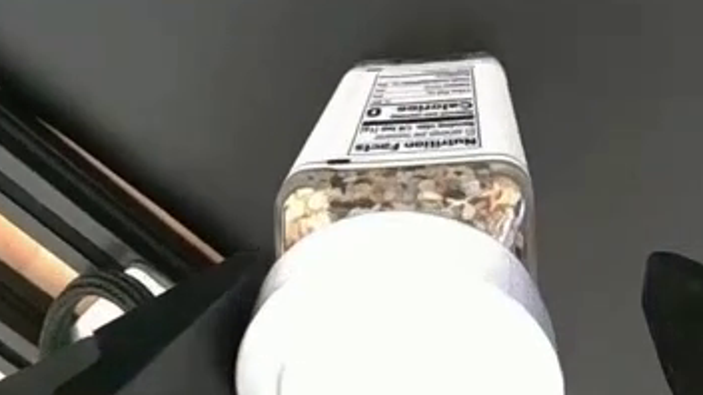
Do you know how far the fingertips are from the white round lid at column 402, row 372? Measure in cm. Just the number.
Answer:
2.8
